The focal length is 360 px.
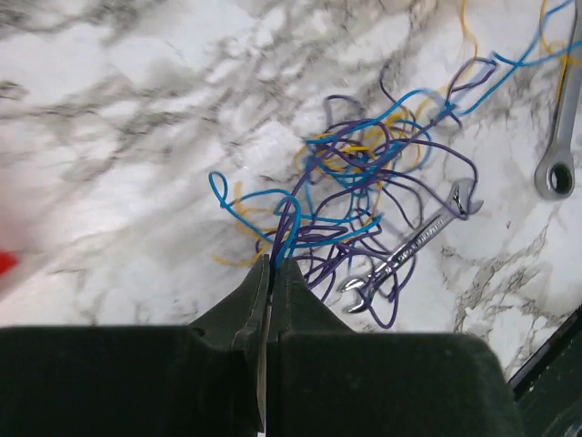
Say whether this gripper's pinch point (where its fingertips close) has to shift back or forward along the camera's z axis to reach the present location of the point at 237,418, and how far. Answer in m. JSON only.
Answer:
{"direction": "back", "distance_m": 0.089}

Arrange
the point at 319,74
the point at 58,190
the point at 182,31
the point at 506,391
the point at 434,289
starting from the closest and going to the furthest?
the point at 506,391
the point at 58,190
the point at 182,31
the point at 319,74
the point at 434,289

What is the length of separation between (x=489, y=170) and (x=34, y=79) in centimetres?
32.6

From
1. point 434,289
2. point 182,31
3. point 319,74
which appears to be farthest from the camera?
point 434,289

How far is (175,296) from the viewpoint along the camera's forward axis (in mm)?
212

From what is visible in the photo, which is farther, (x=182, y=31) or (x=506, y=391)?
(x=182, y=31)

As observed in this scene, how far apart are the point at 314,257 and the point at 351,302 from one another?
42mm

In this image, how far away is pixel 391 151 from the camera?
0.266 metres

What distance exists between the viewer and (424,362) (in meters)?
0.031

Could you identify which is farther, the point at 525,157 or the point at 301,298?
the point at 525,157

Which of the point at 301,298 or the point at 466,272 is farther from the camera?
the point at 466,272

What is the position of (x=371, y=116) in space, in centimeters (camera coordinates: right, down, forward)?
(5.7, -7.9, 26.2)

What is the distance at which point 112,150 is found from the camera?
204 millimetres

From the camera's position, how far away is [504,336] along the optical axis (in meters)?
0.293

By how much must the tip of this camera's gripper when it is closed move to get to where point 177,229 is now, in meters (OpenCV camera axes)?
(-0.063, -0.015, 0.065)

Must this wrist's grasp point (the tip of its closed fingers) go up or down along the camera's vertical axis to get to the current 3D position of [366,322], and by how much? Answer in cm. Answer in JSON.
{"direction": "down", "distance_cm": 5.2}

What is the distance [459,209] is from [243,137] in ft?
0.584

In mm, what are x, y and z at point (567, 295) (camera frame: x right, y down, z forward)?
(249, 66, 320)

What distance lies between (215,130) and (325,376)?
213 mm

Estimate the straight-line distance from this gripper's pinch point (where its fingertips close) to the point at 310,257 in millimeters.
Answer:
93

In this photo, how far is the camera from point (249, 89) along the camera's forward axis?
233 mm

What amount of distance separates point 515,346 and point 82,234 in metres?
0.334

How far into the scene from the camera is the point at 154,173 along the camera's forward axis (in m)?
0.211

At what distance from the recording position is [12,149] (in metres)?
0.188

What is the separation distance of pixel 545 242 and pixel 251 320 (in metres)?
0.330

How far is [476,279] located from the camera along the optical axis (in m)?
0.286

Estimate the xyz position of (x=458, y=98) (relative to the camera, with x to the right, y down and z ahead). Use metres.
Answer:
(0.136, -0.102, 0.290)
